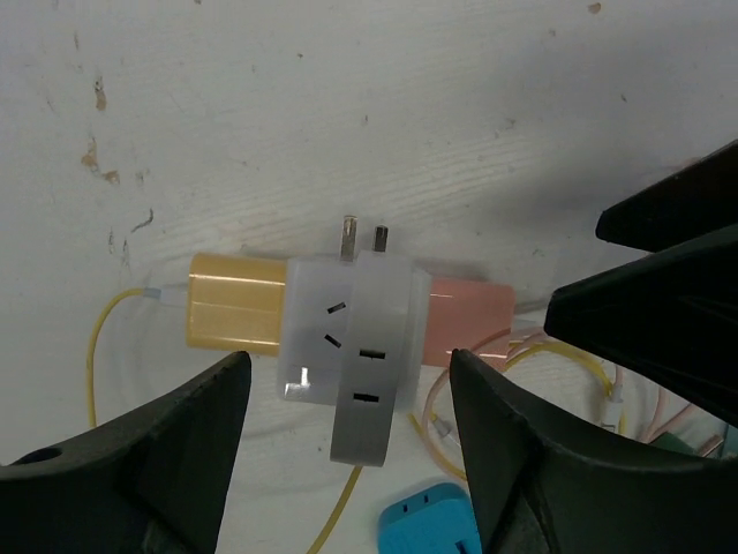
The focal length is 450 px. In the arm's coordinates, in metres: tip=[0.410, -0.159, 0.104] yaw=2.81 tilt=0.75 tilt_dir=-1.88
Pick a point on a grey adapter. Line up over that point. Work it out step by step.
Grey adapter: at (374, 369)
Going straight down, the gripper lands at: (352, 351)
Offset right in the picture ≈ 0.007 m
Offset up in the picture ≈ -0.006 m
Picture right, in the arm's axes = (cos(yaw), sin(yaw)) = (cos(2.81), sin(2.81)) = (-0.946, 0.326)
Picture up, in the arm's axes = (-sin(yaw), cos(yaw)) = (-0.326, -0.946)
Move = offset right × picture right + offset up × picture up = 0.007 × (-0.946, 0.326) + (-0.006) × (-0.326, -0.946) = (-0.005, 0.008) m
Target = tip + move = (0.410, -0.159) + (-0.005, 0.008) = (0.405, -0.151) m
Distance to move = √((-0.005)² + 0.008²) = 0.009 m
Lined up before the move (within 0.02 m)? 0.009 < 0.02, so yes
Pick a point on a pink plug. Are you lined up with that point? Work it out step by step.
Pink plug: at (468, 324)
Going straight down, the gripper lands at: (352, 351)
Offset right in the picture ≈ 0.050 m
Offset up in the picture ≈ -0.001 m
Picture right, in the arm's axes = (cos(yaw), sin(yaw)) = (cos(2.81), sin(2.81)) = (-0.946, 0.326)
Picture up, in the arm's axes = (-sin(yaw), cos(yaw)) = (-0.326, -0.946)
Move = offset right × picture right + offset up × picture up = 0.050 × (-0.946, 0.326) + (-0.001) × (-0.326, -0.946) = (-0.047, 0.017) m
Target = tip + move = (0.410, -0.159) + (-0.047, 0.017) = (0.363, -0.142) m
Distance to move = √((-0.047)² + 0.017²) = 0.050 m
Lined up (within 0.02 m)? 0.050 ≥ 0.02, so no
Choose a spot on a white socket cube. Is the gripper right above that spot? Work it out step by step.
White socket cube: at (314, 335)
Going straight down, the gripper lands at: (352, 351)
Offset right in the picture ≈ -0.017 m
Offset up in the picture ≈ 0.000 m
Picture right, in the arm's axes = (cos(yaw), sin(yaw)) = (cos(2.81), sin(2.81)) = (-0.946, 0.326)
Picture up, in the arm's axes = (-sin(yaw), cos(yaw)) = (-0.326, -0.946)
Move = offset right × picture right + offset up × picture up = -0.017 × (-0.946, 0.326) + 0.000 × (-0.326, -0.946) = (0.016, -0.006) m
Target = tip + move = (0.410, -0.159) + (0.016, -0.006) = (0.426, -0.165) m
Distance to move = √(0.016² + (-0.006)²) = 0.017 m
Lined up (within 0.02 m)? 0.017 < 0.02, so yes
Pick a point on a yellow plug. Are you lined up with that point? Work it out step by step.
Yellow plug: at (235, 302)
Going straight down, the gripper lands at: (352, 351)
Offset right in the picture ≈ -0.053 m
Offset up in the picture ≈ 0.010 m
Picture right, in the arm's axes = (cos(yaw), sin(yaw)) = (cos(2.81), sin(2.81)) = (-0.946, 0.326)
Picture up, in the arm's axes = (-sin(yaw), cos(yaw)) = (-0.326, -0.946)
Move = offset right × picture right + offset up × picture up = -0.053 × (-0.946, 0.326) + 0.010 × (-0.326, -0.946) = (0.047, -0.027) m
Target = tip + move = (0.410, -0.159) + (0.047, -0.027) = (0.457, -0.186) m
Distance to move = √(0.047² + (-0.027)²) = 0.054 m
Lined up (within 0.02 m)? 0.054 ≥ 0.02, so no
